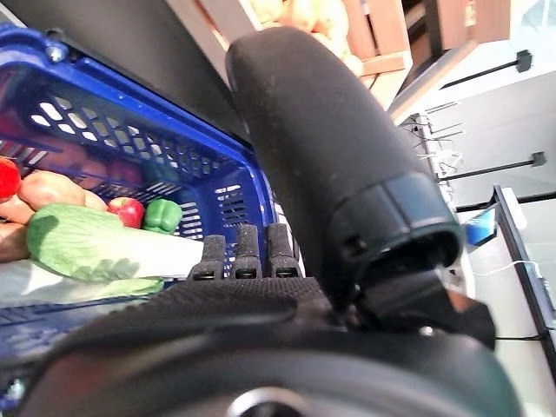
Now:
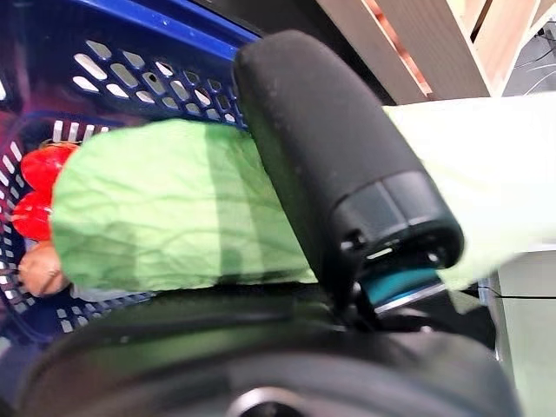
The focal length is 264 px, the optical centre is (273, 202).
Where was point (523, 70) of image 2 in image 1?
hidden
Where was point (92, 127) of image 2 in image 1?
[29, 150]
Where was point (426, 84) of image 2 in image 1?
hidden
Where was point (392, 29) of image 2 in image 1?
hidden
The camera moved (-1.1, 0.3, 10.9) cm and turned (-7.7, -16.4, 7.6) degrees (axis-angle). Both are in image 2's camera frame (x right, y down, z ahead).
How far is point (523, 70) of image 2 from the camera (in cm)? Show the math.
Same point in image 1: hidden, so can't triangulate
Estimated depth ~ 114.5 cm
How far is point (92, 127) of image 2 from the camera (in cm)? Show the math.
Same point in image 1: (29, 150)
Lens distortion: small
With the camera's turn undone = (29, 150) rotated by (7.7, 16.4, -7.6) degrees = (133, 149)
Disparity in x = 133 - 92 = 41 px
Pixels from centre = 133 - 273 = -140 px
Depth = (focal length * move right - pixels from centre * move ahead) / disparity = (264 * (-1.1) - (-140) * 10.9) / 41 = (-290.4 - (-1526)) / 41 = 1235.6 / 41 = 30.1 cm
